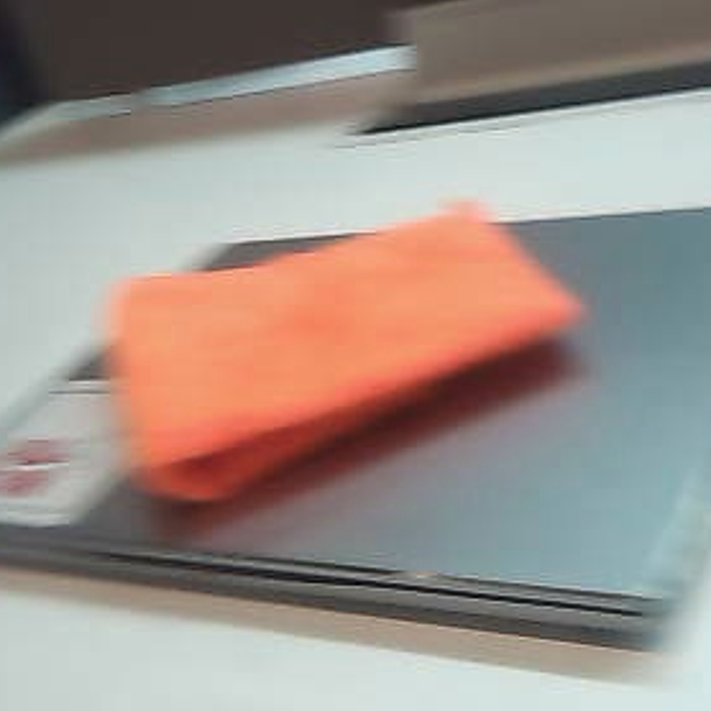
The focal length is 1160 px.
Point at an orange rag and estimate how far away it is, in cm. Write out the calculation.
Position in the image: (244, 367)
Opposite edges: (119, 401), (576, 300)
Size in the image = √((576 − 119)² + (401 − 300)²) = 468 px
True size ≈ 16.7 cm
Depth = focal length × true size / size in the image = 1160 × 16.7 / 468 = 41.4 cm
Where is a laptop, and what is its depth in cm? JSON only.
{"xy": [551, 494], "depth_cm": 34.6}
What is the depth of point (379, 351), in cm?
40.3
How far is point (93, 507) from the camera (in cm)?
41.9
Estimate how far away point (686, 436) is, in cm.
35.0
